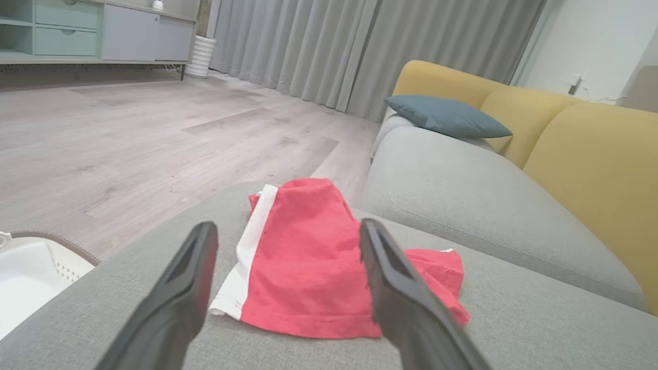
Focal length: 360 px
Report the depth value at the yellow backrest at pixel (648, 191). In cm, please.
Answer: 91
What's the camera depth reading for the low cabinet at pixel (21, 23) in cm?
Answer: 155
Which lies at a shorter distance from the camera: point (489, 186) or point (436, 36)?
Answer: point (489, 186)
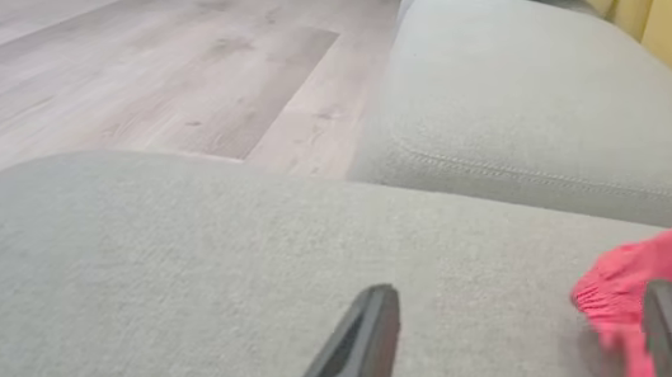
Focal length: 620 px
Report the depth value at point (266, 50). In cm, please.
Answer: 212
What's the camera depth reading for point (539, 302) in cm?
Answer: 33
Which lies at a shorter distance from the camera: point (442, 64) or point (461, 104)?
Answer: point (461, 104)
